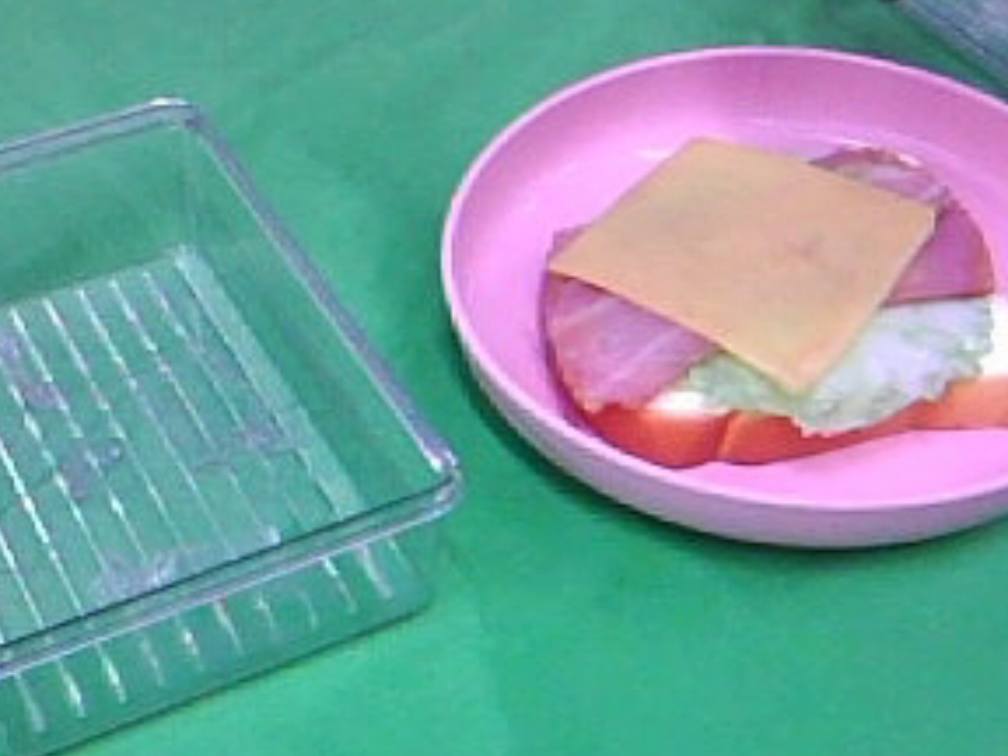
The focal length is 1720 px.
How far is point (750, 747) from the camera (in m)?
0.433
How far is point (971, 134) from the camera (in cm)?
55.8
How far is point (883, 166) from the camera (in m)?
0.541
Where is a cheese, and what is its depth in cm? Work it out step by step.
Position in the image: (757, 250)
Endpoints: (640, 186), (877, 306)
Size in pixels = √((877 - 640)² + (306 - 186)²) = 266 px
Real size ≈ 8.3 cm
Distance from the camera = focal length × real size / size in pixels = 1720 × 8.3 / 266 = 53.7 cm
